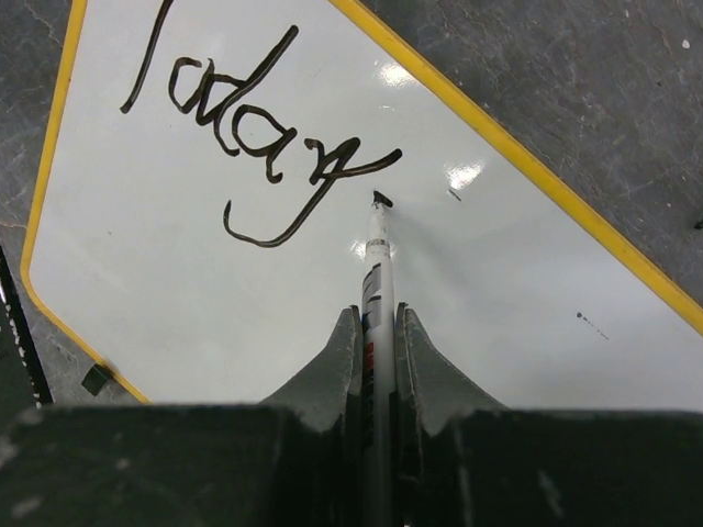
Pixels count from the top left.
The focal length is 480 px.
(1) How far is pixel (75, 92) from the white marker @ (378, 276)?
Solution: I get 18.0 centimetres.
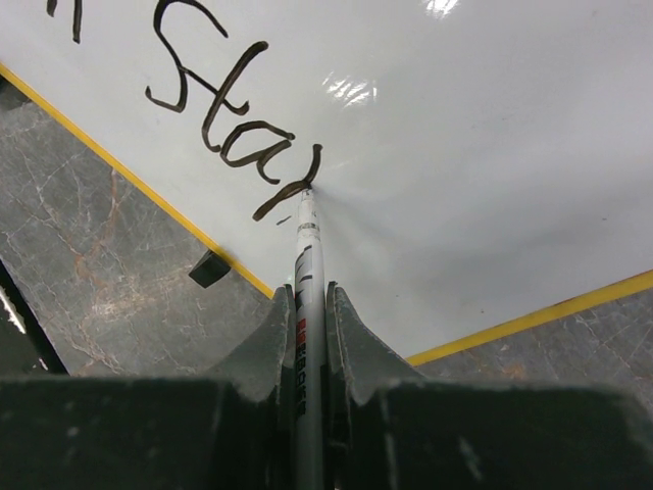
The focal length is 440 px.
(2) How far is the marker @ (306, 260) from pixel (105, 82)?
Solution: I get 12.7 centimetres.
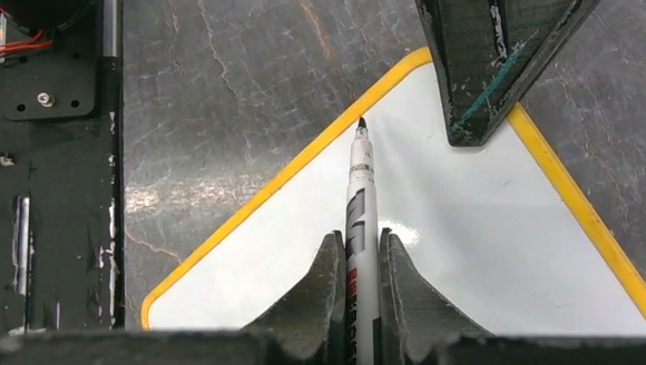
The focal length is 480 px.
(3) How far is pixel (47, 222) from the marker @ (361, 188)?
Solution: I get 31.1 centimetres.
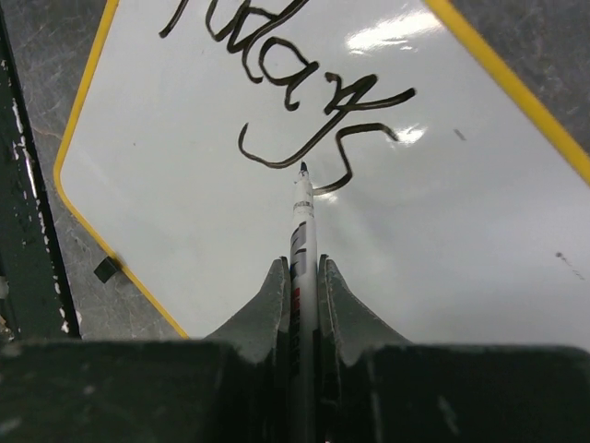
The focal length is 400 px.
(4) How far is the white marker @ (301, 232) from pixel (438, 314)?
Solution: I get 8.8 centimetres.
